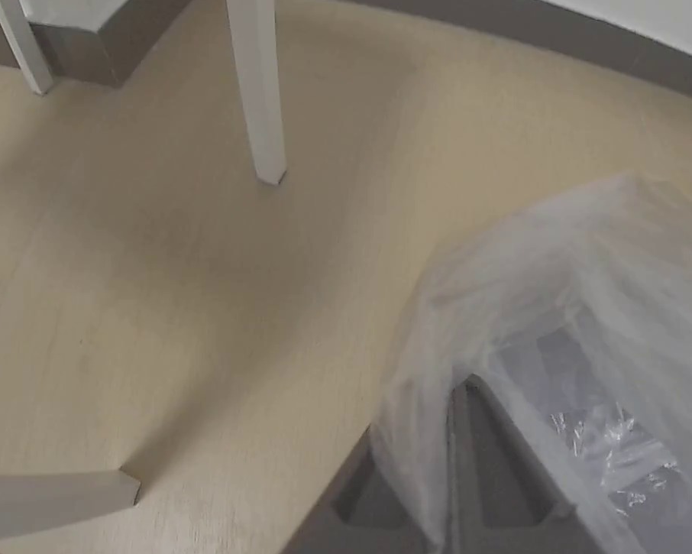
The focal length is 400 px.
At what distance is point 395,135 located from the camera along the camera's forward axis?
46.4 centimetres

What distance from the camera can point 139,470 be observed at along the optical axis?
327 millimetres

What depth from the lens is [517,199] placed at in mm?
441

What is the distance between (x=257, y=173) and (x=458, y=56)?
1.204 feet

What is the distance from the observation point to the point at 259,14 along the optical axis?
0.23m

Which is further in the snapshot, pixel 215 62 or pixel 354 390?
pixel 215 62

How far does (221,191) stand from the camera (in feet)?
1.39

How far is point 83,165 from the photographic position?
0.42 metres

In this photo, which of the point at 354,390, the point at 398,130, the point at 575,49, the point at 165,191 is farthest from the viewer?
the point at 575,49

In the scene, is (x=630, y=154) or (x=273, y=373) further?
(x=630, y=154)

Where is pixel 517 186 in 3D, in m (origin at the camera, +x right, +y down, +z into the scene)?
(0.212, -0.107, 0.448)

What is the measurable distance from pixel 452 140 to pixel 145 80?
422 mm

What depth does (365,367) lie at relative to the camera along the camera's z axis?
1.215 feet

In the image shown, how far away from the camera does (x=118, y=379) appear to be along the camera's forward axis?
1.153 ft

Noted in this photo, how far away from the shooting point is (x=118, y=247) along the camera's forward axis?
15.55 inches

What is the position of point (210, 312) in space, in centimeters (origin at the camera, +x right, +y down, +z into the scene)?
(-12.7, 3.6, 38.0)

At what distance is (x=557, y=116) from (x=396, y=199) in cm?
30.5

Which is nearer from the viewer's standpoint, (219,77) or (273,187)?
(273,187)

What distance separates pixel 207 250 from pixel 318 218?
4.64 inches

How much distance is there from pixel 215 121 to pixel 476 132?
336 millimetres

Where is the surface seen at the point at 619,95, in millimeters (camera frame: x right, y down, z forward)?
(479, -304, 529)

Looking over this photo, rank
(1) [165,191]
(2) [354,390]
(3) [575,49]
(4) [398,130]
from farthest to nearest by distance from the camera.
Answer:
(3) [575,49]
(4) [398,130]
(1) [165,191]
(2) [354,390]

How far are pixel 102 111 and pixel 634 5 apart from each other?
82.2cm
